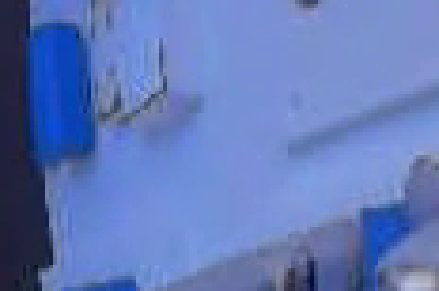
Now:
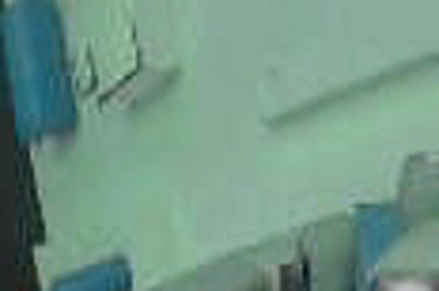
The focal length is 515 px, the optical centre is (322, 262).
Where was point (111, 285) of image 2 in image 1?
out of view
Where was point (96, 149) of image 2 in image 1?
[113, 171]
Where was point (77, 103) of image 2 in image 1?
[97, 127]
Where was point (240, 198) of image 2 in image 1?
[255, 222]
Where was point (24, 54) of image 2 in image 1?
[49, 74]
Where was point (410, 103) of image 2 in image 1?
[426, 130]
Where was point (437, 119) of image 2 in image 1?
out of view
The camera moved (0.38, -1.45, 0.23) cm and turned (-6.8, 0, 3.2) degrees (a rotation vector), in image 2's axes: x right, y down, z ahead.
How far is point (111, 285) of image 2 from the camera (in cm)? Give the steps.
Same point in image 1: out of view, so can't triangulate
Depth by eye ≈ 22.2 cm
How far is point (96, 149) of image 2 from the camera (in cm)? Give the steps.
Same point in image 1: (113, 171)
Lens distortion: too large to triangulate
Depth by eye ≈ 24.8 cm
